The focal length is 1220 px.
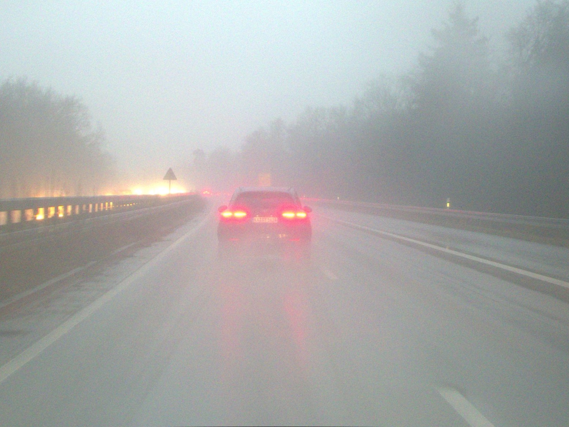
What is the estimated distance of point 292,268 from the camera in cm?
2264

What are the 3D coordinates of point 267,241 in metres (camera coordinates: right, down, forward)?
(-0.31, 0.51, 22.73)

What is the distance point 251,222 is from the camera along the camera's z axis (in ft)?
74.6

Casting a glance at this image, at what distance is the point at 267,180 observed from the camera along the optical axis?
895 inches

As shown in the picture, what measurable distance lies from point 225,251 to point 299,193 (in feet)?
5.73

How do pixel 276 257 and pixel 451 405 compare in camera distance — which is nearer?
pixel 451 405

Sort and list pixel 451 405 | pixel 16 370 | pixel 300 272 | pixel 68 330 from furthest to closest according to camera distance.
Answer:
pixel 300 272
pixel 68 330
pixel 16 370
pixel 451 405

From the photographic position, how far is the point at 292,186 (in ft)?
74.7

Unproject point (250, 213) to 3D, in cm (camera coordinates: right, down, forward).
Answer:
(-63, 0, 2270)

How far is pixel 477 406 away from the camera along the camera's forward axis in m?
8.71

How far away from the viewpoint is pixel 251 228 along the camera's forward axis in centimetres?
2269

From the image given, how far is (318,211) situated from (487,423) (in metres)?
14.6

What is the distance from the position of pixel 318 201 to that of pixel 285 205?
0.64m

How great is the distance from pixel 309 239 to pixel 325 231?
0.35 meters

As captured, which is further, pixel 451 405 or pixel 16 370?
pixel 16 370

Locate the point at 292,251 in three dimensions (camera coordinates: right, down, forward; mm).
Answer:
(149, 705, 22775)

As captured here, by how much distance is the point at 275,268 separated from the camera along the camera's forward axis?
893 inches

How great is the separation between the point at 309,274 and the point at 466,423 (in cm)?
1441

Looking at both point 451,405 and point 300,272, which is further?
point 300,272

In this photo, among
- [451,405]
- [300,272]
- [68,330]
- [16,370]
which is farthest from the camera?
[300,272]

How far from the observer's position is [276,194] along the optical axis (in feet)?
74.6

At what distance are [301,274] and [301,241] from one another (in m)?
0.61

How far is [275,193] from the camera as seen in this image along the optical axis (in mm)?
22732
